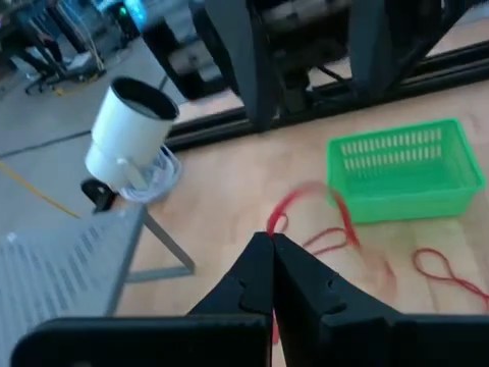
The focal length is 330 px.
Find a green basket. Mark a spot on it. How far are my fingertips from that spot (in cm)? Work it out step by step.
Where the fingertips would meet: pixel (270, 244), depth ~ 11.0 cm
Green basket: pixel (405, 174), depth ~ 42.0 cm
Forward = object depth - fingertip depth = 42.0 - 11.0 = 31.0 cm
Right of the fingertips ~ 20.2 cm
Down from the fingertips ~ -3.5 cm
Straight-line distance = sqrt(forward**2 + right**2 + down**2) = sqrt(31.0**2 + 20.2**2 + (-3.5)**2) = 37.2 cm
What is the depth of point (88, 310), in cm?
28.4
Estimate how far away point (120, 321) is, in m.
0.035
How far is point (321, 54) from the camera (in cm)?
17.6
